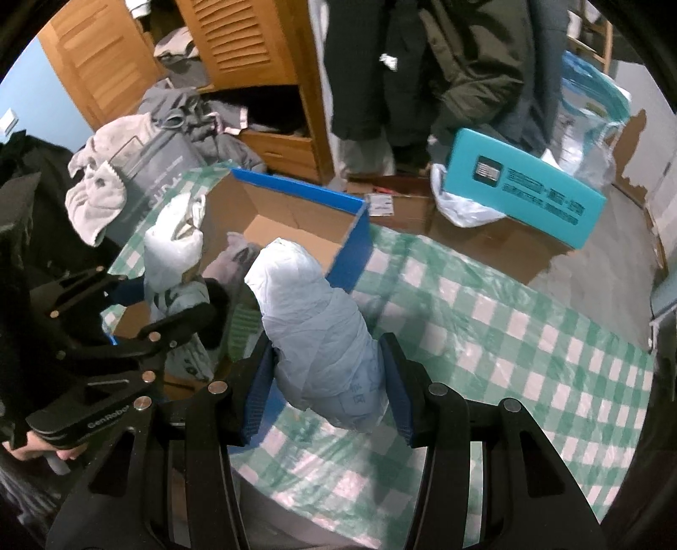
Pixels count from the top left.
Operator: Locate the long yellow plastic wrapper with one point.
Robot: I'd need a view that shows the long yellow plastic wrapper, and this one doesn't.
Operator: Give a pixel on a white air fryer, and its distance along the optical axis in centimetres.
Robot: This image doesn't seem to have a white air fryer in it.
